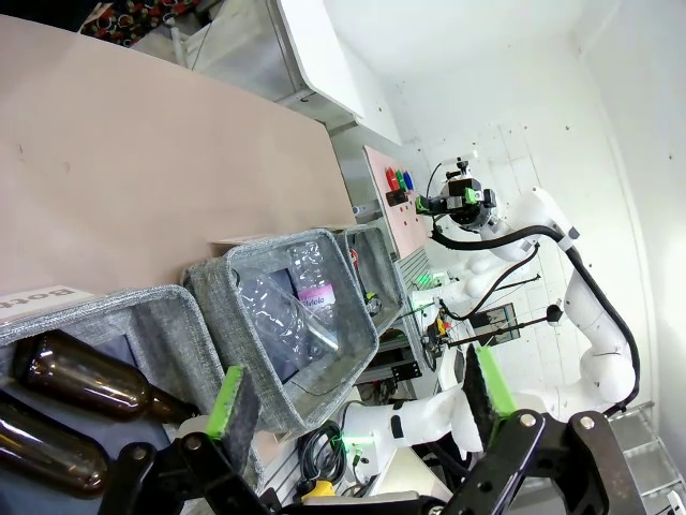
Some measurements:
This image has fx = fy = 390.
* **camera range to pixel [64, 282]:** 0.29m
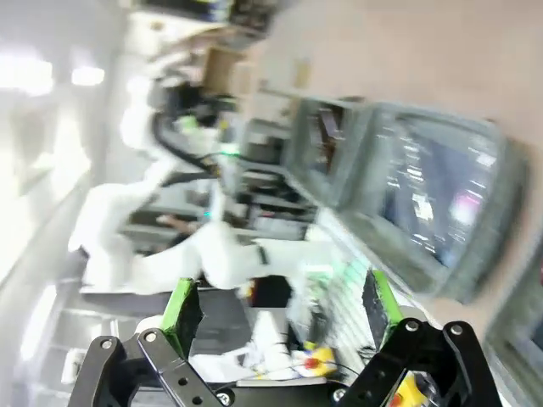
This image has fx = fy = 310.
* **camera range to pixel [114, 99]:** 4.23m
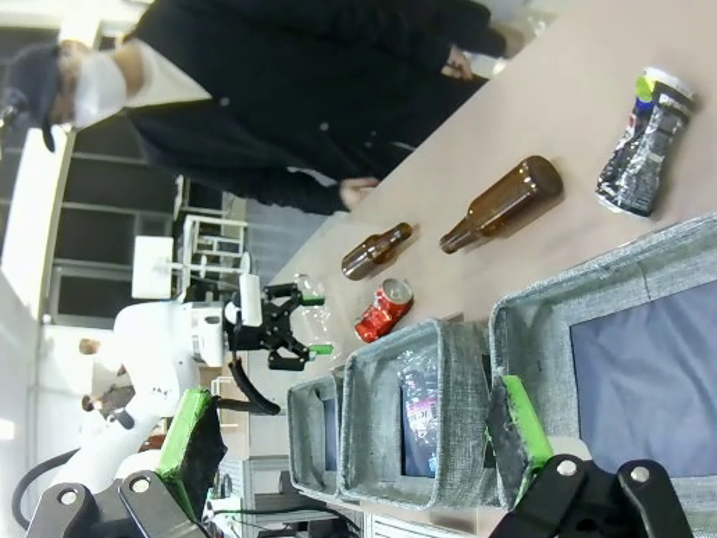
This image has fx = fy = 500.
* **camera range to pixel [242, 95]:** 0.91m
